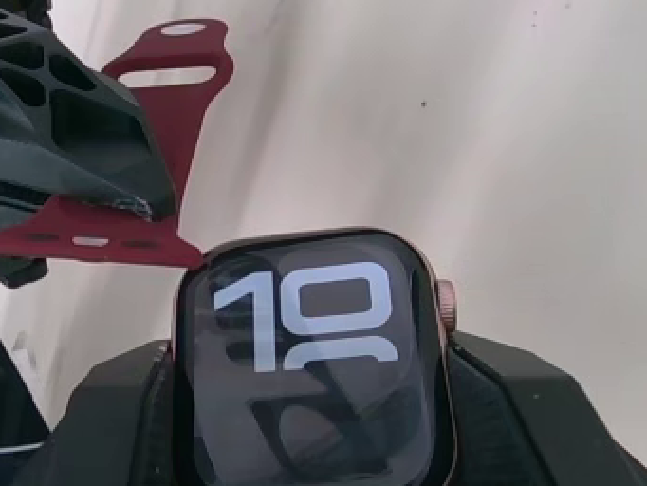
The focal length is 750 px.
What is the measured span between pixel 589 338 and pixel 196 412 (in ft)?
0.30

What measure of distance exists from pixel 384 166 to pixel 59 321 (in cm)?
22.4

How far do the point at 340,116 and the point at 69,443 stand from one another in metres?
0.16

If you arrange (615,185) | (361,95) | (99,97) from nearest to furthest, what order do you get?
(99,97) < (615,185) < (361,95)

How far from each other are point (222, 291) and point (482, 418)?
0.04 m

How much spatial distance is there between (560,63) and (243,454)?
116 mm

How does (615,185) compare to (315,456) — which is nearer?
(315,456)

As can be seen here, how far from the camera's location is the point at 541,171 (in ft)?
0.54

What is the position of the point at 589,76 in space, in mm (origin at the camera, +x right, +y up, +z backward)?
(53, 33, -159)

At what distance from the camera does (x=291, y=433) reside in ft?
0.28

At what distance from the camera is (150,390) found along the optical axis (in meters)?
0.08

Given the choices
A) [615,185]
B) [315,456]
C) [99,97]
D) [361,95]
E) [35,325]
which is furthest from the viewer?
[35,325]

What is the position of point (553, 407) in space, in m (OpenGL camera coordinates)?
(0.022, -0.016, -0.075)

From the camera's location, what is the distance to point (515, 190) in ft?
0.56

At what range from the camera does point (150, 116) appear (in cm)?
11.5

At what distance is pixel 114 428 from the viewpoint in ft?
0.24

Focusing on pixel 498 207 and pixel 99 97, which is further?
pixel 498 207

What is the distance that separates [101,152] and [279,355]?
40 millimetres

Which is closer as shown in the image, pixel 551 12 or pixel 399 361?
pixel 399 361

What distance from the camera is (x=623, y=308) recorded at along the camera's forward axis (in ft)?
0.48

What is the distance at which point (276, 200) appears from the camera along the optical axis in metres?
0.23

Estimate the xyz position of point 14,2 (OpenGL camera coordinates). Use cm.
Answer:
(-6.7, 5.2, -15.7)

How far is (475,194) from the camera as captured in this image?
0.18 m
